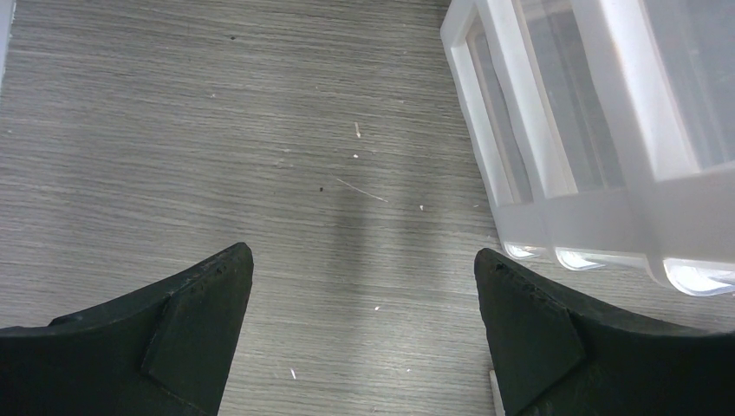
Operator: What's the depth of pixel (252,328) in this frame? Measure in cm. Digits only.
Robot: 24.5
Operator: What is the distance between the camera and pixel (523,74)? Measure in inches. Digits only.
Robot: 6.8
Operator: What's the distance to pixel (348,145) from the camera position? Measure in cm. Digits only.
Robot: 25.1
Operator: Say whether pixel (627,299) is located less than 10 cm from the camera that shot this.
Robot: no
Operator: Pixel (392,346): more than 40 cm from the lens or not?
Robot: no
